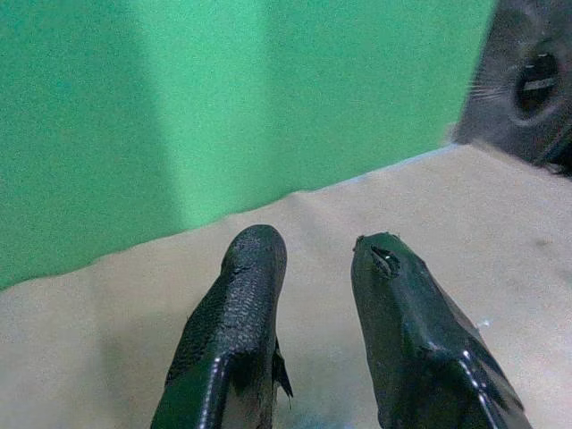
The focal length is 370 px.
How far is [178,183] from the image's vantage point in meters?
0.271

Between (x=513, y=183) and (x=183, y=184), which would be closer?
(x=183, y=184)

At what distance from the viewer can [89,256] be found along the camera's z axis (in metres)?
0.263

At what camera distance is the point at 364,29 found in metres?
0.286

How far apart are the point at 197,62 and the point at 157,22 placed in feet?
0.105

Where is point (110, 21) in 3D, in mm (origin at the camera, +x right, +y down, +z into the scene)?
(-99, -108, 202)

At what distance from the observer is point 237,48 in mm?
244

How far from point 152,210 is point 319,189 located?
15.5 centimetres

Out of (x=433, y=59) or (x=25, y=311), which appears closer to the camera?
(x=25, y=311)

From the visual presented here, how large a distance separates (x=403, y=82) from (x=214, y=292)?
323 mm

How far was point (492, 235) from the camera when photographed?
1.014 ft

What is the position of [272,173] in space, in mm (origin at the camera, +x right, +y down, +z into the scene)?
(-14, -35, 311)

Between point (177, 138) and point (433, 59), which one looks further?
point (433, 59)

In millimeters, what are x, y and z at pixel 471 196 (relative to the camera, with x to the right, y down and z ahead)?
(178, -18, 355)

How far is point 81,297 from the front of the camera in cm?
26.2

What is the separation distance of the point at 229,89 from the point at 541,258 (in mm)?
270

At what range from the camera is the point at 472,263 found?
0.282m

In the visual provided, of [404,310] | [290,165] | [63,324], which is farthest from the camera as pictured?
[290,165]

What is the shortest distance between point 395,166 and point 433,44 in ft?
0.398

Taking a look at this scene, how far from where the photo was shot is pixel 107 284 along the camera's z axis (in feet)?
0.886

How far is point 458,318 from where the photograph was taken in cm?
6.5

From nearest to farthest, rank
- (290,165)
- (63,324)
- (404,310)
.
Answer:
(404,310)
(63,324)
(290,165)

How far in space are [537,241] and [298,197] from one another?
0.668 ft
